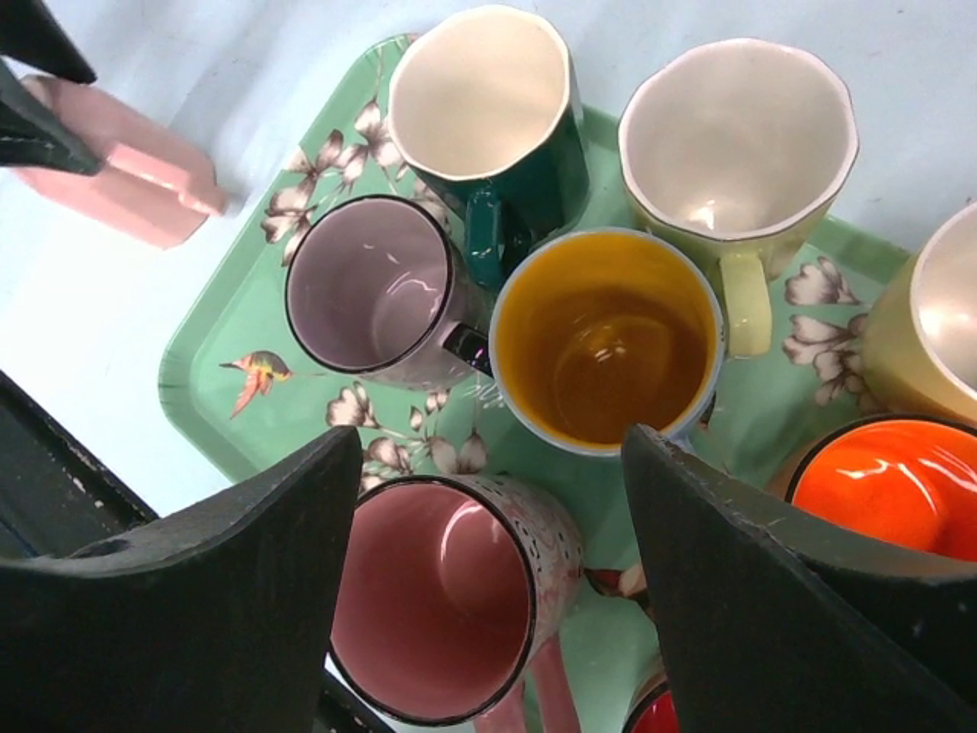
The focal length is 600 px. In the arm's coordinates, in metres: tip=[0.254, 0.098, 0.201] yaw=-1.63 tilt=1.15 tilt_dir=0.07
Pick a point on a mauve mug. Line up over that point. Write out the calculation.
Mauve mug: pixel (377, 286)
Spot straight below the gripper: (588, 479)
Gap right in the picture ≈ -0.117 m
Gap up in the picture ≈ 0.115 m
Picture right, in the arm's axes = (cos(yaw), sin(yaw)) = (cos(-1.63), sin(-1.63)) = (-0.059, -0.998)
Picture up, in the arm's axes = (-sin(yaw), cos(yaw)) = (0.998, -0.059)
Move = gap right * picture right + gap up * picture up = -0.117 * (-0.059, -0.998) + 0.115 * (0.998, -0.059) = (0.122, 0.110) m
New position = tip + move = (0.254, 0.098) + (0.122, 0.110) = (0.376, 0.208) m
Distance to move = sqrt(0.122^2 + 0.110^2) = 0.164 m
Already lined up (within 0.02 m)? 0.164 >= 0.02, so no
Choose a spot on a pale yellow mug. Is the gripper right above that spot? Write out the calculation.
Pale yellow mug: pixel (927, 373)
Spot straight below the gripper: (588, 479)
Gap right in the picture ≈ 0.130 m
Gap up in the picture ≈ 0.027 m
Picture right, in the arm's axes = (cos(yaw), sin(yaw)) = (cos(-1.63), sin(-1.63)) = (-0.059, -0.998)
Picture up, in the arm's axes = (-sin(yaw), cos(yaw)) = (0.998, -0.059)
Move = gap right * picture right + gap up * picture up = 0.130 * (-0.059, -0.998) + 0.027 * (0.998, -0.059) = (0.019, -0.131) m
New position = tip + move = (0.254, 0.098) + (0.019, -0.131) = (0.273, -0.033) m
Distance to move = sqrt(0.019^2 + (-0.131)^2) = 0.132 m
Lined up (within 0.02 m)? 0.132 >= 0.02, so no
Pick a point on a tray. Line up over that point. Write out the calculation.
Tray: pixel (241, 390)
Spot straight below the gripper: (588, 479)
Gap right in the picture ≈ -0.228 m
Gap up in the picture ≈ 0.064 m
Picture right, in the arm's axes = (cos(yaw), sin(yaw)) = (cos(-1.63), sin(-1.63)) = (-0.059, -0.998)
Picture up, in the arm's axes = (-sin(yaw), cos(yaw)) = (0.998, -0.059)
Move = gap right * picture right + gap up * picture up = -0.228 * (-0.059, -0.998) + 0.064 * (0.998, -0.059) = (0.077, 0.224) m
New position = tip + move = (0.254, 0.098) + (0.077, 0.224) = (0.331, 0.322) m
Distance to move = sqrt(0.077^2 + 0.224^2) = 0.237 m
Already lined up (within 0.02 m)? 0.237 >= 0.02, so no
